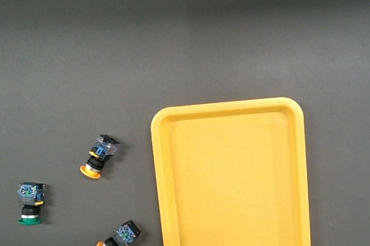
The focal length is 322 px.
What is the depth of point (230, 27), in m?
0.57
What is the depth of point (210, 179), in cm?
59.8
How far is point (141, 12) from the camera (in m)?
0.57
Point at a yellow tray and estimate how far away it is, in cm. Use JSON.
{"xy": [232, 189], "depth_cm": 59.7}
